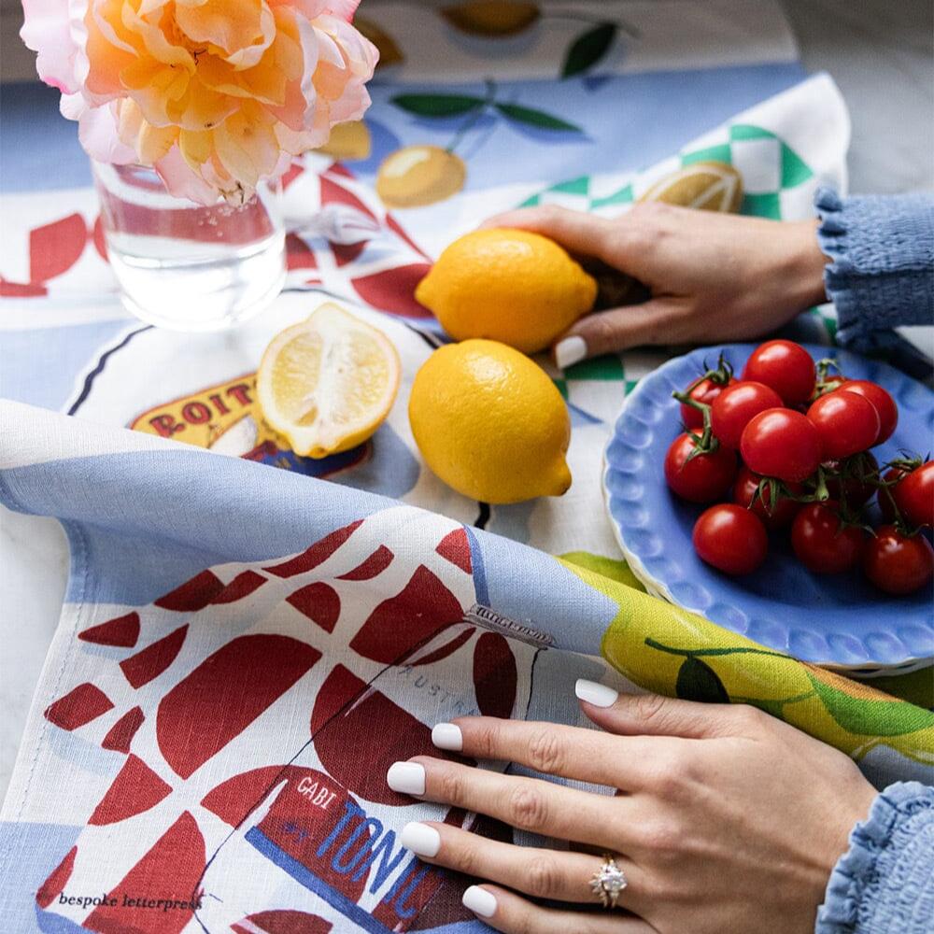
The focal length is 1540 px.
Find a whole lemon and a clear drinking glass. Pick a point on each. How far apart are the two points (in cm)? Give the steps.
Whole lemon: at (506, 290), depth: about 63.6 cm
Clear drinking glass: at (191, 250), depth: about 63.1 cm
Offset across the image: about 13.0 cm
Depth offset = 63.6 - 63.1 = 0.5 cm
Straight-line distance = sqrt(offset across the image^2 + depth offset^2) = sqrt(13.0^2 + 0.5^2) = 13.0 cm
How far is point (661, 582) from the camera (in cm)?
58.8
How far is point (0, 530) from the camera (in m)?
0.598
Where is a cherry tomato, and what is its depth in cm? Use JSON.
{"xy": [781, 445], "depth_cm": 56.9}
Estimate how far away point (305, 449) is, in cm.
60.8
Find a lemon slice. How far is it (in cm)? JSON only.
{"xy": [327, 383], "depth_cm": 62.2}
